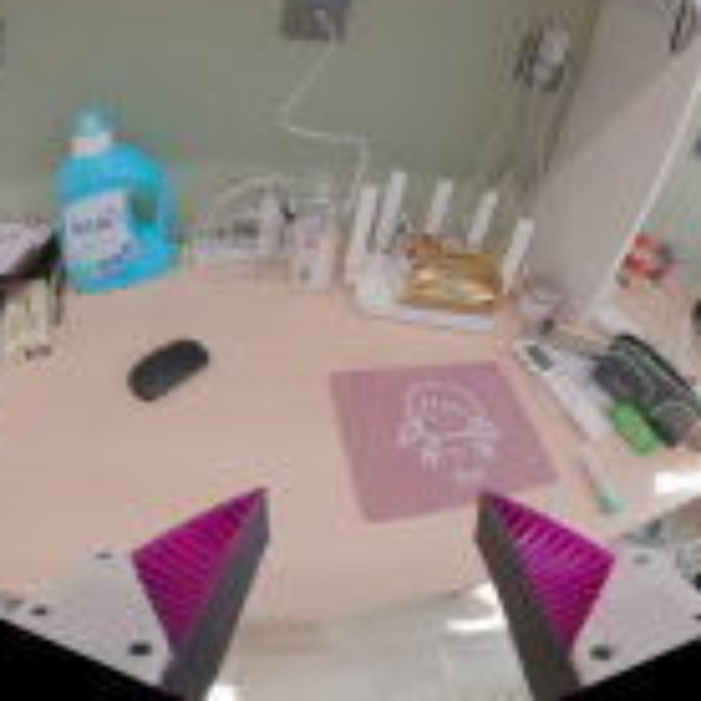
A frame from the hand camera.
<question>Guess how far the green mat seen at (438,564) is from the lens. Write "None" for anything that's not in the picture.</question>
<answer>None</answer>
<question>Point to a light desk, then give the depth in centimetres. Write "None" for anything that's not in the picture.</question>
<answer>(287,530), 42.2 centimeters</answer>
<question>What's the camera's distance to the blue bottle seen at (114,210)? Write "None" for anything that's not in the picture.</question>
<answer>Approximately 53.4 centimeters</answer>
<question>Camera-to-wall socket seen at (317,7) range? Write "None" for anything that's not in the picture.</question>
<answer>Approximately 47.8 centimeters</answer>
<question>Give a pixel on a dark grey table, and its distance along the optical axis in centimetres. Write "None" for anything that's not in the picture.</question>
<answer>None</answer>
